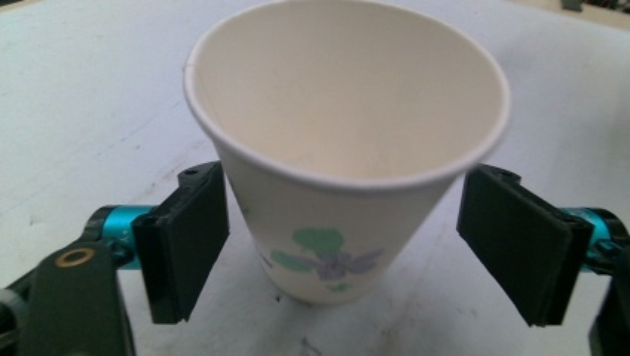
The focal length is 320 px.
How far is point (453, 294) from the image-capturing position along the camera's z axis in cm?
12.3

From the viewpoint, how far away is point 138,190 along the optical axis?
0.147m

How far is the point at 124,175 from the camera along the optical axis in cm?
15.2

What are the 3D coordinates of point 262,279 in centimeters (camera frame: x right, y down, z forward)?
(-2.0, 3.9, 12.2)

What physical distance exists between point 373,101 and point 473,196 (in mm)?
39

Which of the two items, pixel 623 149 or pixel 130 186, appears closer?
pixel 130 186

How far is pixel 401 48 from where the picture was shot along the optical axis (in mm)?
87

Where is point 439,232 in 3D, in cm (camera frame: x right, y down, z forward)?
(5.4, 2.4, 14.1)

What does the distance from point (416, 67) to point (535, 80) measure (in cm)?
20.8

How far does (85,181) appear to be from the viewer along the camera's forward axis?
0.148 metres

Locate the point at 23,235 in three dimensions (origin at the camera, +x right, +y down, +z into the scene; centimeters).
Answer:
(-11.7, 2.3, 12.9)

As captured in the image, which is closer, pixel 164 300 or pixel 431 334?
pixel 164 300

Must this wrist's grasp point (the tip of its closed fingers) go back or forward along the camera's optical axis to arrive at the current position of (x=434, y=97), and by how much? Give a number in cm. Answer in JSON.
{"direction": "back", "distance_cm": 3.1}

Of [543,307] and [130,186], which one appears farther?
[130,186]

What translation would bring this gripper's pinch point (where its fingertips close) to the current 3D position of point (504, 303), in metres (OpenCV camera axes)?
(0.062, 0.040, 0.008)

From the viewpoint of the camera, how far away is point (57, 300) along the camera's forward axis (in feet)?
0.167

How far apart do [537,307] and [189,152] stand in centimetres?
15.3

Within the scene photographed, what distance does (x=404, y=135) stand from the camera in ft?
0.305

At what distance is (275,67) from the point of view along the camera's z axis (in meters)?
0.089

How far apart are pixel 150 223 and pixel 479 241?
8.0 centimetres

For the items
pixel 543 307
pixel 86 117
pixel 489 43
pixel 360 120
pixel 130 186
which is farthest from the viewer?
pixel 489 43

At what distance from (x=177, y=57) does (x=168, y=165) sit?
0.353 feet

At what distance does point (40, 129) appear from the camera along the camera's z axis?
0.555ft

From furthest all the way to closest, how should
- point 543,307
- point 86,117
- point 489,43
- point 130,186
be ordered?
point 489,43 > point 86,117 > point 130,186 > point 543,307

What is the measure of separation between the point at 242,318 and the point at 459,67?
0.103m

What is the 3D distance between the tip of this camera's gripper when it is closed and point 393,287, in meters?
0.041

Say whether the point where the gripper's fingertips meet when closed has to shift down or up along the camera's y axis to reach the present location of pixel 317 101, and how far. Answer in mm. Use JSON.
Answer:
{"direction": "up", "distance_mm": 31}
